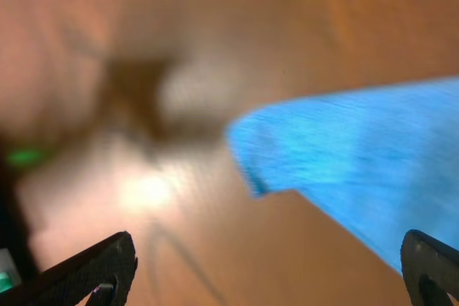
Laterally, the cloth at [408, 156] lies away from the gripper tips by 11 cm right.
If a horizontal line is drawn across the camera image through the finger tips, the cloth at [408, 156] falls above it.
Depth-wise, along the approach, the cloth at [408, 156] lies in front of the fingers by 12 cm.
